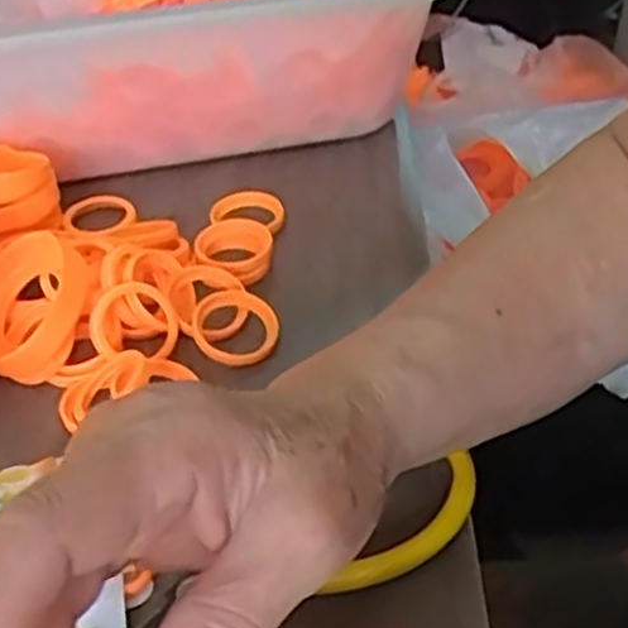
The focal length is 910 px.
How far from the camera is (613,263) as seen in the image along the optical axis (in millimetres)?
312

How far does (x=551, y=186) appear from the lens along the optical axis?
333 millimetres

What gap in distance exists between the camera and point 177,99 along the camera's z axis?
0.462m

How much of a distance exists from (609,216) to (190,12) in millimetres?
202

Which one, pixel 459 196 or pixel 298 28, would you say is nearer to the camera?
pixel 298 28

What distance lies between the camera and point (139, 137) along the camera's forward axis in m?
0.477

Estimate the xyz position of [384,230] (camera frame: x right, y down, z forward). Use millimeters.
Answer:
(34, -37, 439)

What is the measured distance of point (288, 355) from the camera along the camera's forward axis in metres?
0.383

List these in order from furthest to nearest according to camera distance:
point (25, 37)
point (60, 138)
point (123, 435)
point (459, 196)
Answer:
point (459, 196) → point (60, 138) → point (25, 37) → point (123, 435)

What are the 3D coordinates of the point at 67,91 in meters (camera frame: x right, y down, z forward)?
(-0.111, -0.098, 0.441)

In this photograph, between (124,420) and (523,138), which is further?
(523,138)

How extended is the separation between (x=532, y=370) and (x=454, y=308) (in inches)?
1.44

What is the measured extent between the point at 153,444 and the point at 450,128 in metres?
0.480

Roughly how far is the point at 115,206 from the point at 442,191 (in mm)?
217

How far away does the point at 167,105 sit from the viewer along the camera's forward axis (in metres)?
0.463

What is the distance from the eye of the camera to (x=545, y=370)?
30.1 cm

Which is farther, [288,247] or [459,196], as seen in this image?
[459,196]

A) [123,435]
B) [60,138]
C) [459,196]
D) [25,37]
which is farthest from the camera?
[459,196]

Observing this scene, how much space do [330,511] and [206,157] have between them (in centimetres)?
32.9

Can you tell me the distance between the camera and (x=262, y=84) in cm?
46.0

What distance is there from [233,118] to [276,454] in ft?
1.001

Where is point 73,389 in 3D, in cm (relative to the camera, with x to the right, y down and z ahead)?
(-9.4, 3.1, 36.1)

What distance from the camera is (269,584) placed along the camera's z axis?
0.190 m
